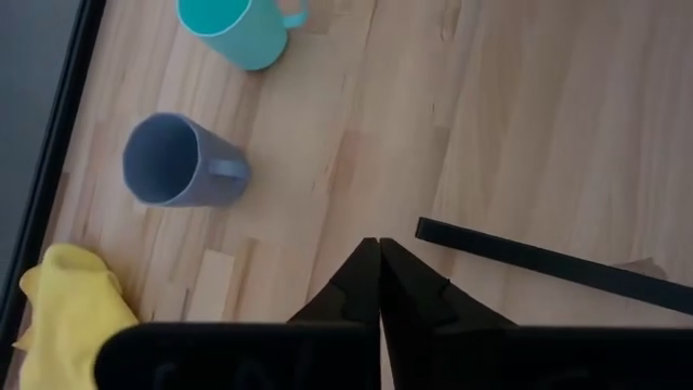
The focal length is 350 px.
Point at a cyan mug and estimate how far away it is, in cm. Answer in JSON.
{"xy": [242, 26], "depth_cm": 32.7}
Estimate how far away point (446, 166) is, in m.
0.313
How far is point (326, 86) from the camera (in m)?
0.392
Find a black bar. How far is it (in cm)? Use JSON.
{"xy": [604, 277], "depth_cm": 28.0}
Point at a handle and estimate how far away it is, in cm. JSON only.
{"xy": [230, 168], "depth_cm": 31.9}
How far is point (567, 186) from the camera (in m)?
0.292
